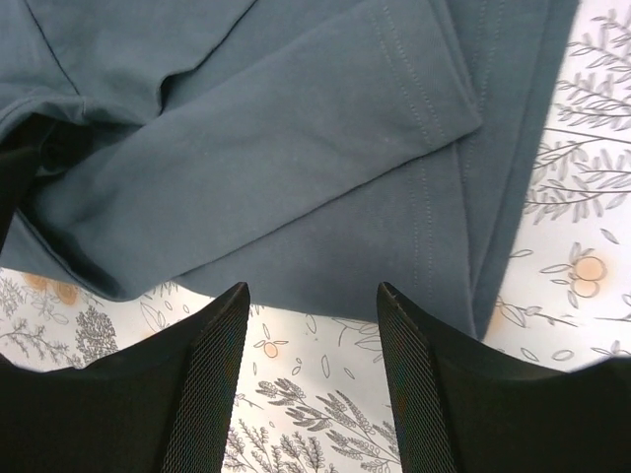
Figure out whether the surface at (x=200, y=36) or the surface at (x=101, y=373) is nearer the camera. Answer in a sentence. Looking at the surface at (x=101, y=373) and the surface at (x=200, y=36), the camera sits closer to the surface at (x=101, y=373).
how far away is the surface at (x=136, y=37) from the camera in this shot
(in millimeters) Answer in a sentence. The z-distance from the camera to the surface at (x=136, y=37) is 226 millimetres.
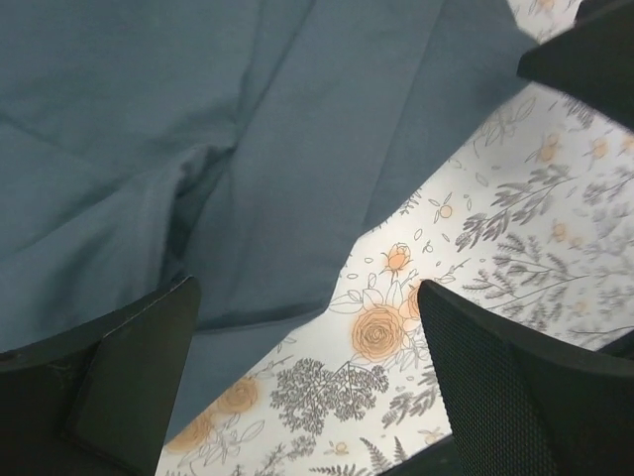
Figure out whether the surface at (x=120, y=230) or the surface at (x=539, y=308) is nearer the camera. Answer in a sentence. Looking at the surface at (x=539, y=308) and the surface at (x=120, y=230), the camera sits closer to the surface at (x=120, y=230).
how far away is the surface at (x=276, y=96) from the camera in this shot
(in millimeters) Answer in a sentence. The z-distance from the camera to the surface at (x=276, y=96) is 233 millimetres.
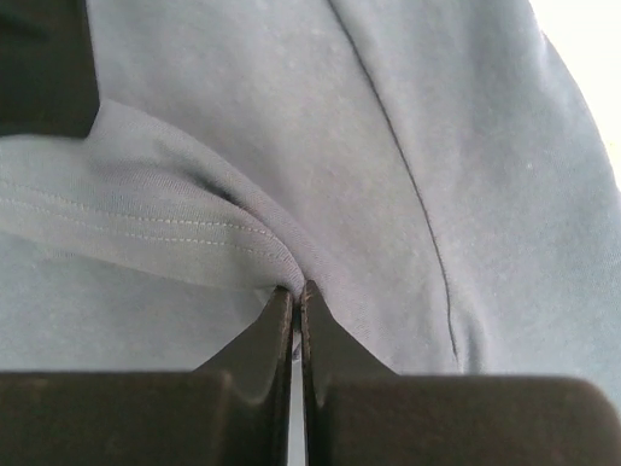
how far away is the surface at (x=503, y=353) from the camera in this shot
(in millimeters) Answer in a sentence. The z-distance from the camera to the surface at (x=503, y=353) is 193 millimetres.
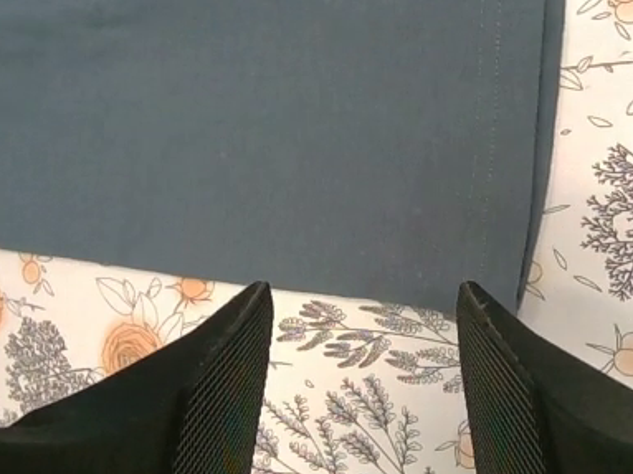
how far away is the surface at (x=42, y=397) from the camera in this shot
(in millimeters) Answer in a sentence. The z-distance from the camera to the surface at (x=42, y=397) is 346 millimetres.
